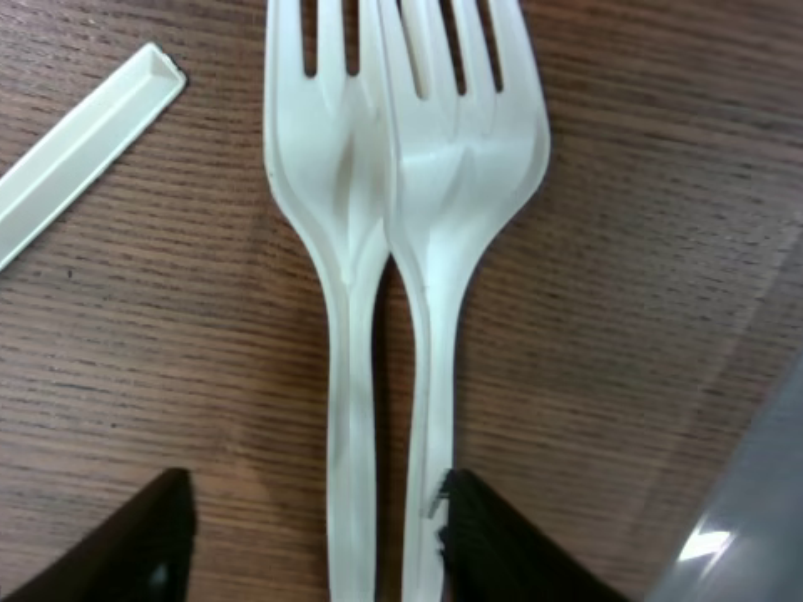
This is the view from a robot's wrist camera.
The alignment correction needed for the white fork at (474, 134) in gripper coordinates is 3 cm right and 6 cm up.
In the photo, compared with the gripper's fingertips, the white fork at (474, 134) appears higher.
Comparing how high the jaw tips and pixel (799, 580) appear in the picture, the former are higher.
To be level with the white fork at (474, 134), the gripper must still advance 3 cm.
